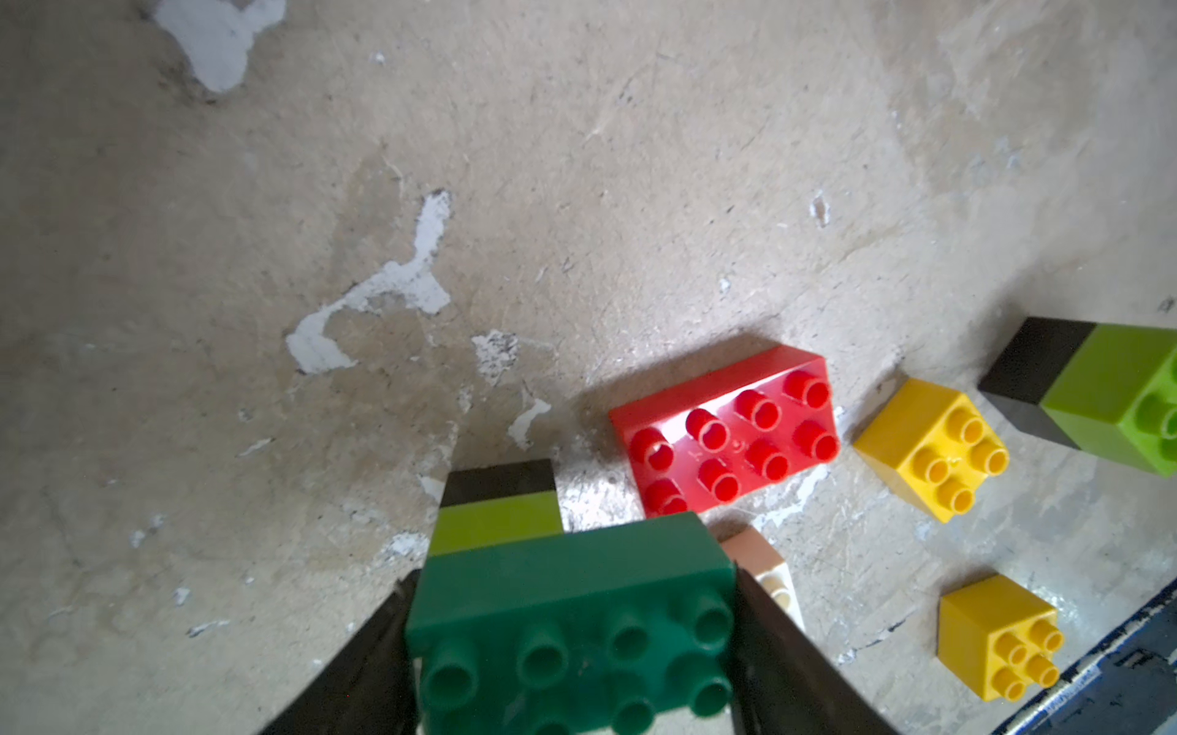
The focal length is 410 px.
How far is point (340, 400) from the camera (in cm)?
11.9
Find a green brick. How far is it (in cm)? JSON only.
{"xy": [566, 634], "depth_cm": 7.6}
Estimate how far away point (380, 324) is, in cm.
11.7
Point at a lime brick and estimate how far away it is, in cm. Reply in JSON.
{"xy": [480, 524], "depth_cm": 10.1}
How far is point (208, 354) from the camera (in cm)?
11.2
